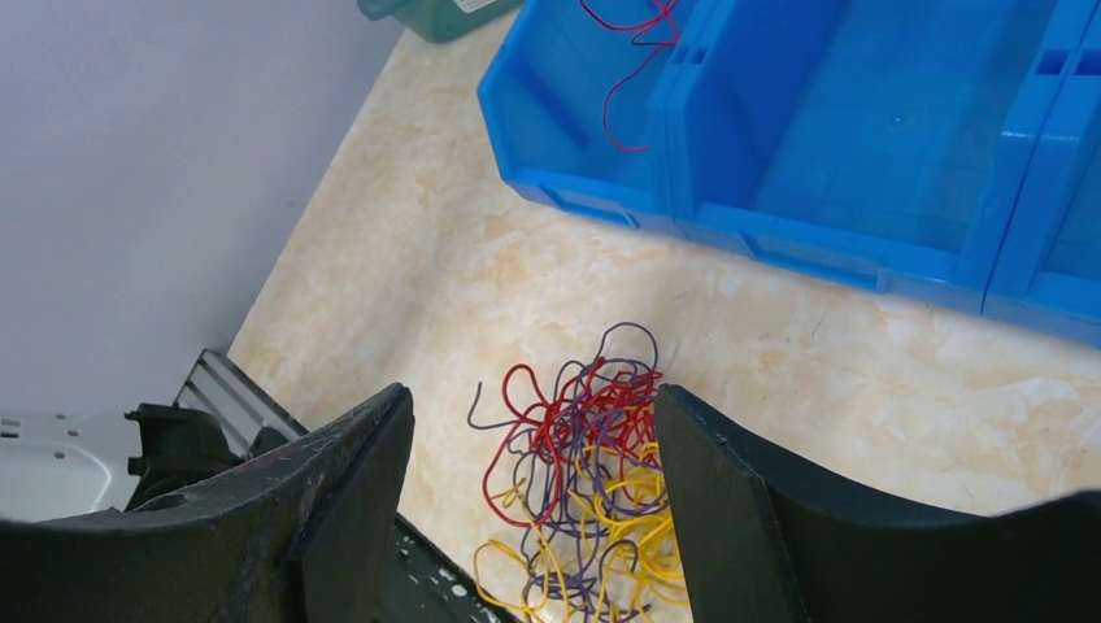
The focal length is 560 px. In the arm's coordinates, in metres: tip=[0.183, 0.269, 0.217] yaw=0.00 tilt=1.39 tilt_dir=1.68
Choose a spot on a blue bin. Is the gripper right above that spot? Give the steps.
Blue bin: pixel (1045, 284)
Where the gripper would land: (744, 504)
Error right in the image ≈ 0.144 m
Error up in the image ≈ 0.061 m
Image right, in the arm's axes = (cos(yaw), sin(yaw)) = (cos(0.00), sin(0.00)) = (1.000, 0.000)
Image up, in the arm's axes = (-sin(yaw), cos(yaw)) = (0.000, 1.000)
Move = error right × image right + error up × image up = 0.144 × (1.000, 0.000) + 0.061 × (0.000, 1.000) = (0.144, 0.061) m
New position = tip + move = (0.183, 0.269) + (0.144, 0.061) = (0.327, 0.330) m
Distance to move = √(0.144² + 0.061²) = 0.156 m
Lined up (within 0.02 m)? 0.156 ≥ 0.02, so no
